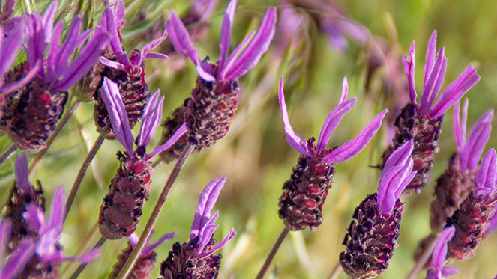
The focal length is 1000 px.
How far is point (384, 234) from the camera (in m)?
0.259
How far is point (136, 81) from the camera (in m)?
0.257
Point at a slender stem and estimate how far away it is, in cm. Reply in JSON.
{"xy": [151, 219], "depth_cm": 25.7}
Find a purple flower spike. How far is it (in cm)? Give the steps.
Position in the image: (329, 130)
Edge pixels: (284, 127), (374, 134)
Apparent span = √((374 - 284)² + (134 - 127)²) = 90 px
Real span ≈ 2.3 cm
Depth = focal length × real span / apparent span = 1000 × 2.3 / 90 = 25.6 cm
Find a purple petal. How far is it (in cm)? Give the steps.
Position in the image: (288, 126)
Edge pixels: (279, 81), (303, 155)
Apparent span = √((303 - 279)² + (155 - 81)²) = 78 px
Real span ≈ 2.0 cm
Depth = focal length × real span / apparent span = 1000 × 2.0 / 78 = 25.6 cm
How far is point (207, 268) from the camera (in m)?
0.254
